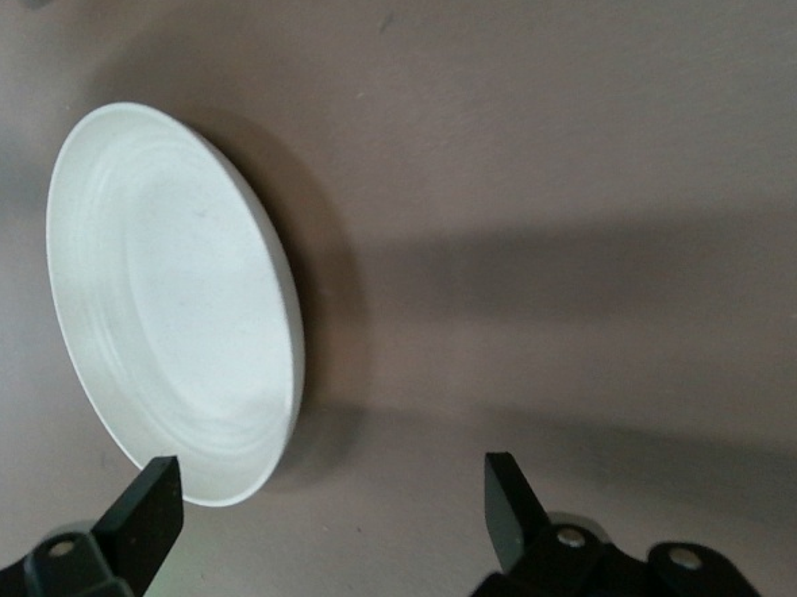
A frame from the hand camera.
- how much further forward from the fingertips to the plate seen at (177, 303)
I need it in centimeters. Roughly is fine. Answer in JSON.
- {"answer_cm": 12}
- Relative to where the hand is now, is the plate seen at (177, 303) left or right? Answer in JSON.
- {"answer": "left"}
